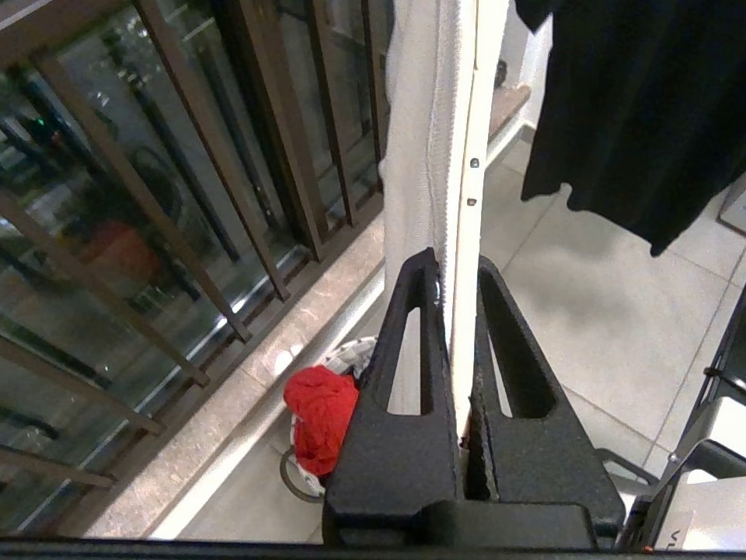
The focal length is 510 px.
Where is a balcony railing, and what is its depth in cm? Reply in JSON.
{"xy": [144, 148], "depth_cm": 70.0}
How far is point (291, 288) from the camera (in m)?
1.166
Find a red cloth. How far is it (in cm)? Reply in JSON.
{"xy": [320, 391], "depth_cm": 100.4}
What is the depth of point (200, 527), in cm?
116.4
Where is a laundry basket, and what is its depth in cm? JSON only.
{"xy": [348, 358], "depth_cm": 112.6}
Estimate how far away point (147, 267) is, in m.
0.806
